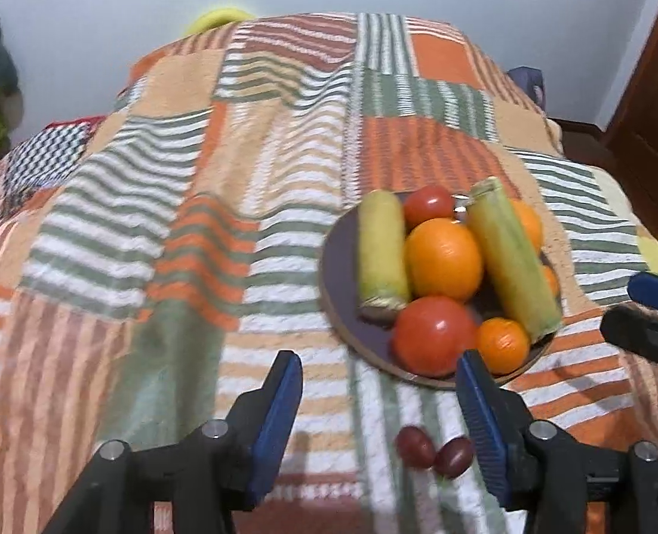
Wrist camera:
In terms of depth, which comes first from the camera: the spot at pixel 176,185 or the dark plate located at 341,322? The dark plate located at 341,322.
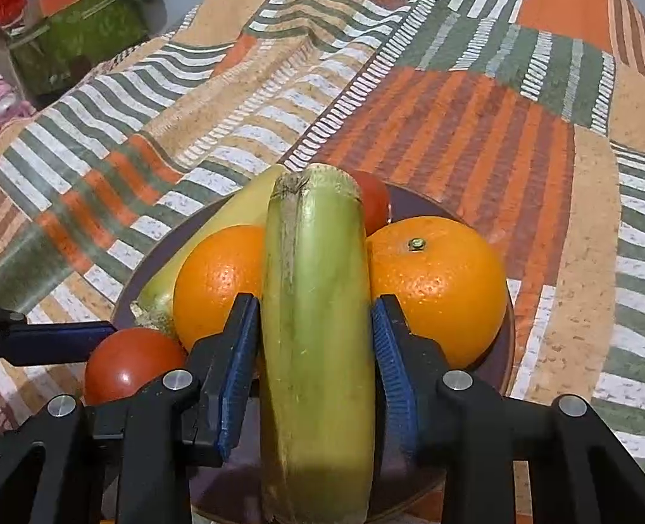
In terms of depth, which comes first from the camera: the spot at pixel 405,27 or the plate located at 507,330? The plate located at 507,330.
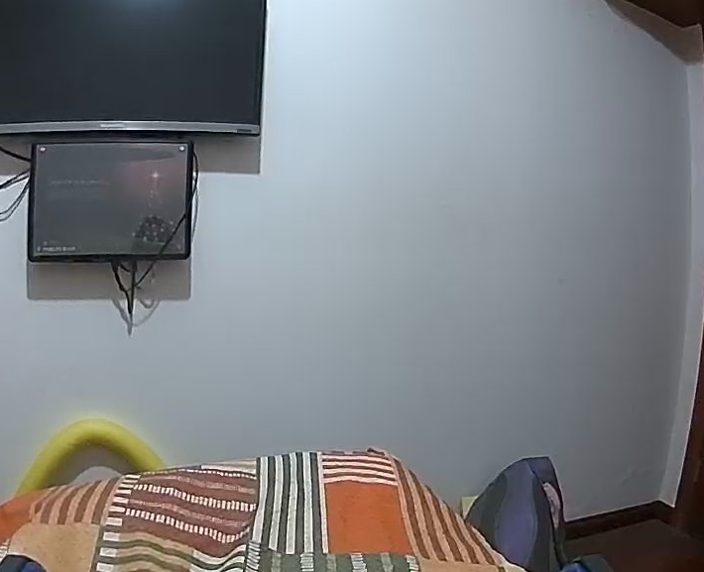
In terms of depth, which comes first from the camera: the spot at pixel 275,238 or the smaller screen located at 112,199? The smaller screen located at 112,199.
